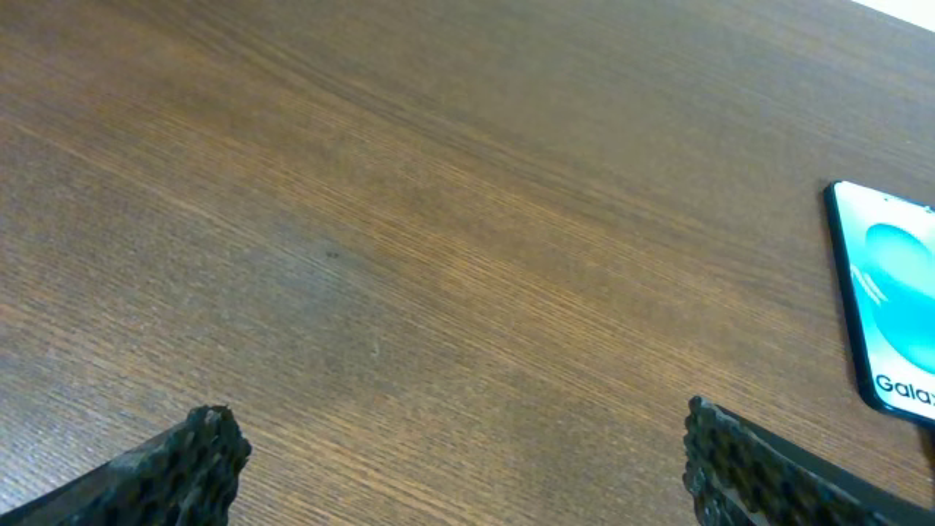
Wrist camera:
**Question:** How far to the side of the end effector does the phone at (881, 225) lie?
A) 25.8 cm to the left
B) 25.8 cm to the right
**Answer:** B

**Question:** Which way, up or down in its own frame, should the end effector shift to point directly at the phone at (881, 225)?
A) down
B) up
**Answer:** A

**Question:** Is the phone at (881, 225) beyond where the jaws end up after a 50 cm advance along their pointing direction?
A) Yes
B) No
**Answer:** B

